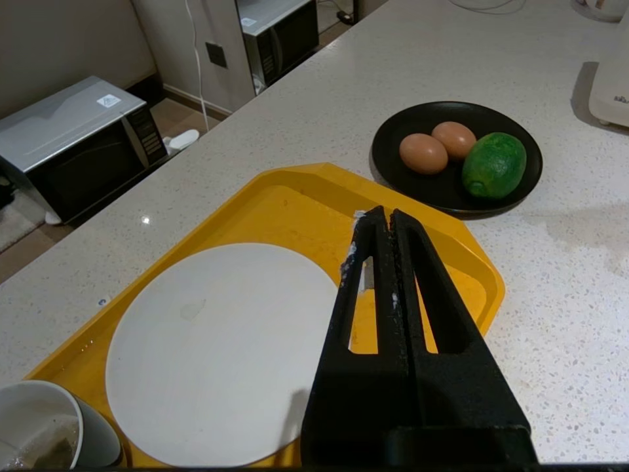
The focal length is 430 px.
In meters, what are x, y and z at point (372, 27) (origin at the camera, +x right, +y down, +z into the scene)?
(0.106, -0.377, 0.762)

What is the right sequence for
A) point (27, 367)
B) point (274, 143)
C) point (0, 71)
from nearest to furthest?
point (27, 367) < point (274, 143) < point (0, 71)

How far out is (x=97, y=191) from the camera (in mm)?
1729

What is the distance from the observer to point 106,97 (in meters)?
1.754

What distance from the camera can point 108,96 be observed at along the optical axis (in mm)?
1760

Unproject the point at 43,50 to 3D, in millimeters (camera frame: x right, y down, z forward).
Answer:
(-1020, -703, 1679)

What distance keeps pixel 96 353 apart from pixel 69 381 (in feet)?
0.097

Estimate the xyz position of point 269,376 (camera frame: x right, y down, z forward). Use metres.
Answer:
(-0.037, 0.119, 0.361)

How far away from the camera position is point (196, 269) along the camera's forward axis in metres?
0.425

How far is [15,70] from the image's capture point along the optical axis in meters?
1.633

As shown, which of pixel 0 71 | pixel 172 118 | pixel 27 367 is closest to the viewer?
pixel 27 367

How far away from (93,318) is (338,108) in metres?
0.405

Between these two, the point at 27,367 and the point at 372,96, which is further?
the point at 372,96

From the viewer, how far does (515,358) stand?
353mm

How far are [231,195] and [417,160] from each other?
0.717ft

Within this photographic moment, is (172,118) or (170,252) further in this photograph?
(172,118)

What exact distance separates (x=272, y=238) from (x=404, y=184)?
162mm

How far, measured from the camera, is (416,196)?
1.529 feet

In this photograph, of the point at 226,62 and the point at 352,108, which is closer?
the point at 352,108

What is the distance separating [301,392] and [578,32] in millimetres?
767

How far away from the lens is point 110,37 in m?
1.886

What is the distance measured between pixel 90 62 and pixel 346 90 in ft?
5.439

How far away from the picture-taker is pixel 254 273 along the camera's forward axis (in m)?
0.415
